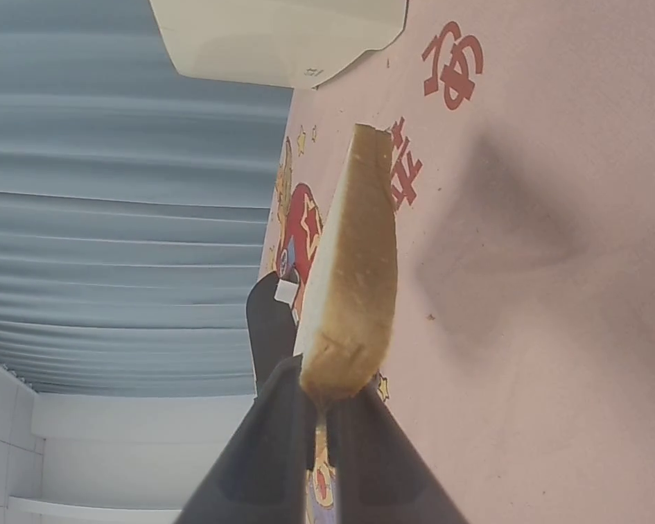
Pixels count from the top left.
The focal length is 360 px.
Q: Quick one: point column 577, row 89 or point column 515, row 308, which is farther out from the camera?
A: My answer is point column 515, row 308.
Q: Point column 506, row 159 vs point column 193, row 180: is the first one farther from the camera?
A: No
Q: Is point column 35, row 264 out past 100 inches from the camera?
A: No
